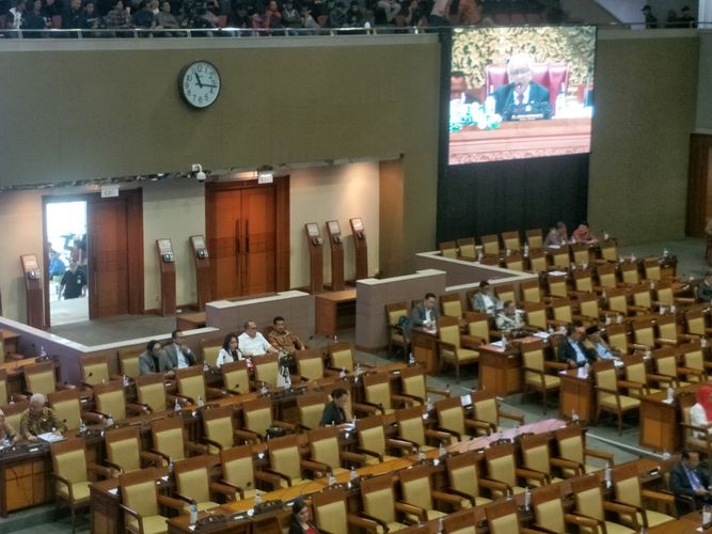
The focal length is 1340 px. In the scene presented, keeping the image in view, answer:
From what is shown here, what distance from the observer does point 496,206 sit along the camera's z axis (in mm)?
24278

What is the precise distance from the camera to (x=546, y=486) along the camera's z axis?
12.1 m

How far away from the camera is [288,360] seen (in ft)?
52.7

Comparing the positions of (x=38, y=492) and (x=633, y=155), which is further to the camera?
(x=633, y=155)

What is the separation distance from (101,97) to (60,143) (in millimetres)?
913

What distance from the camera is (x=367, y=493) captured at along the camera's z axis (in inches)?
462

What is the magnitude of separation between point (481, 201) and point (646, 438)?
9.52 metres

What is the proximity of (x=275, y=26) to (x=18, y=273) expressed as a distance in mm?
5675

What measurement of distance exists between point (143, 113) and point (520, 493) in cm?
981

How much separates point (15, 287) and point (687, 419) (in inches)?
390

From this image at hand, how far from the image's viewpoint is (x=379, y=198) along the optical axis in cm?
2350

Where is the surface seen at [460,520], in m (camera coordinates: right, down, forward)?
(0.86, 2.08, 10.99)

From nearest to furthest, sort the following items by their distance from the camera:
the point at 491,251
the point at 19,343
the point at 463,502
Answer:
the point at 463,502 → the point at 19,343 → the point at 491,251

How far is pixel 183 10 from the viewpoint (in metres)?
21.0

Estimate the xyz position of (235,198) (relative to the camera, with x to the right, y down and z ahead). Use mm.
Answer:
(-1962, -1120, 21797)

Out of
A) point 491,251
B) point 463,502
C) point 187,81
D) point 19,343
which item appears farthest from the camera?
point 491,251

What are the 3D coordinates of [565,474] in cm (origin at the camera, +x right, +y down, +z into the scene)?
(208, 207, 1332)

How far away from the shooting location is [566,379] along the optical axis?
15.9m

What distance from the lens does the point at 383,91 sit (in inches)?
879

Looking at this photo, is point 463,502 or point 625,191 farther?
point 625,191

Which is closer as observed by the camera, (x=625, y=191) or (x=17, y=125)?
(x=17, y=125)

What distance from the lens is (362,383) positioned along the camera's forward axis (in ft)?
50.2

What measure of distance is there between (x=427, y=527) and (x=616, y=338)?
24.3 feet
